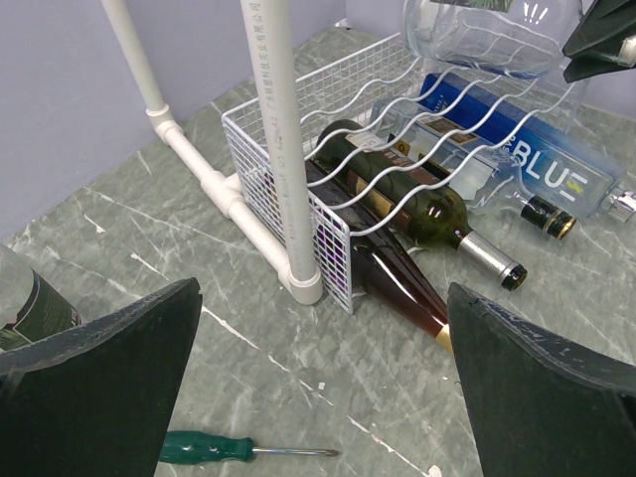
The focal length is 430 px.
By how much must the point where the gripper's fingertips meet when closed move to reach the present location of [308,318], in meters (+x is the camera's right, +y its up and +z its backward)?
(-0.011, -0.067, -0.309)

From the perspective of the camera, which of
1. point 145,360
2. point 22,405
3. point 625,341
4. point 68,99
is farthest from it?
point 68,99

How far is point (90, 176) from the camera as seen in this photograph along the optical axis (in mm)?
626

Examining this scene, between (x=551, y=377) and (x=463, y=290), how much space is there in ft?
0.193

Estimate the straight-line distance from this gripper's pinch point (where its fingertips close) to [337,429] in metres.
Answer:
0.282

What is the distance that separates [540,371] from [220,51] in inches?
28.91

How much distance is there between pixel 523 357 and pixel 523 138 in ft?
1.608

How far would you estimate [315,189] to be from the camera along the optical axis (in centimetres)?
45.3

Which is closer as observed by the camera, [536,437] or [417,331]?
[536,437]

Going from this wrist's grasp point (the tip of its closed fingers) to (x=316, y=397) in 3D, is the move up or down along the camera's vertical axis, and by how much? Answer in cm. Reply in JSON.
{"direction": "down", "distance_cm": 13.2}

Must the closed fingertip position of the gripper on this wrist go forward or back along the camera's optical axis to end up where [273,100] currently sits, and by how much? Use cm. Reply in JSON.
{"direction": "forward", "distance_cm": 12.1}

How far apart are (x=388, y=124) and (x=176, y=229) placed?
30.1 centimetres

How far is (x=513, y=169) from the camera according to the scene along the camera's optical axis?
51.9 cm

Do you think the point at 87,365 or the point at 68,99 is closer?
the point at 87,365

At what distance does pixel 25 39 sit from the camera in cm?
49.8

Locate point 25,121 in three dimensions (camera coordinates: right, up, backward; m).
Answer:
(-0.354, 0.142, -0.535)

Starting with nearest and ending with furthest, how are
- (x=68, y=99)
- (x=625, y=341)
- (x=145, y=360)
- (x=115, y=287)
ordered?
(x=145, y=360) < (x=625, y=341) < (x=115, y=287) < (x=68, y=99)

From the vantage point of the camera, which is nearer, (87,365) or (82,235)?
(87,365)

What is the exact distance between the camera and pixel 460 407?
1.268ft

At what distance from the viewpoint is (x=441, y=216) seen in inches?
17.71

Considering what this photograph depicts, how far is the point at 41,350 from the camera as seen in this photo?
0.287 ft

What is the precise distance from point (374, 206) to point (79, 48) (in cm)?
41.5

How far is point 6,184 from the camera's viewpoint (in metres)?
0.547

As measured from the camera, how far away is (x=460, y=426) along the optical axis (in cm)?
37.6

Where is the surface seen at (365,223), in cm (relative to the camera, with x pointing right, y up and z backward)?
(4.9, 1.6, -43.6)

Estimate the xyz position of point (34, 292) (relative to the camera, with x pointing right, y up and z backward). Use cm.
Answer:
(-24.2, -4.6, -37.7)

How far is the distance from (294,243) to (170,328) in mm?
259
